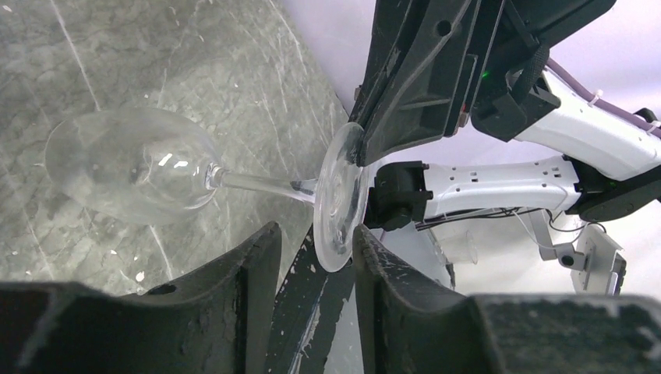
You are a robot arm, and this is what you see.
depth at the spot at pixel <632, 42> (metres): 0.53
the spot at pixel <440, 69> distance to camera (metres): 0.19
the spot at pixel <440, 69> → the spot at pixel <632, 42> length (metres): 0.57
the spot at pixel <33, 68> depth from viewpoint (metres): 0.25
